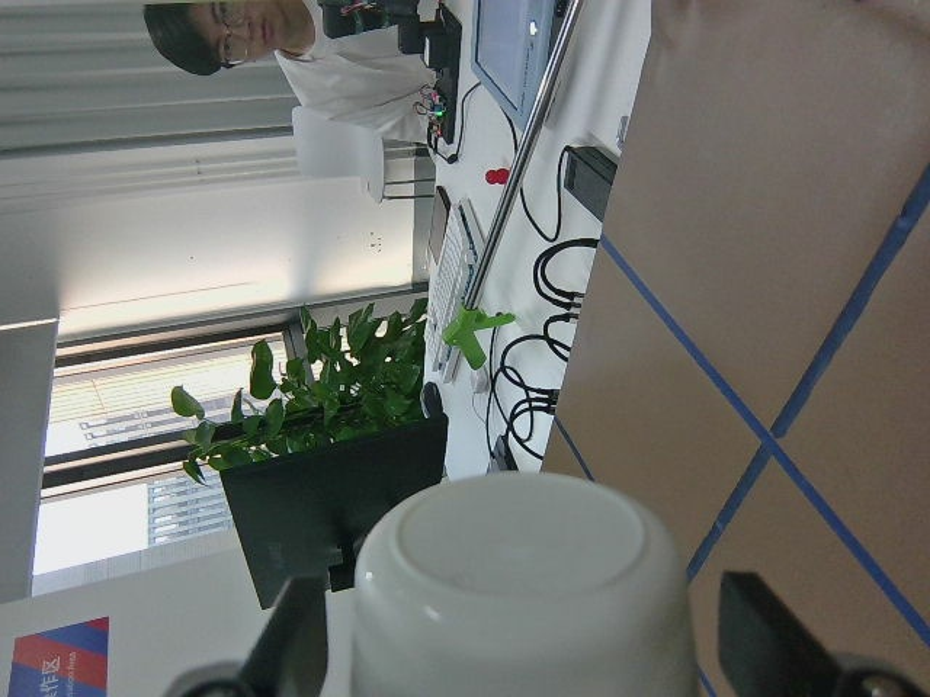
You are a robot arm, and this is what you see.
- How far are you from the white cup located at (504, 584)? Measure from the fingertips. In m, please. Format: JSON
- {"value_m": 0.051}
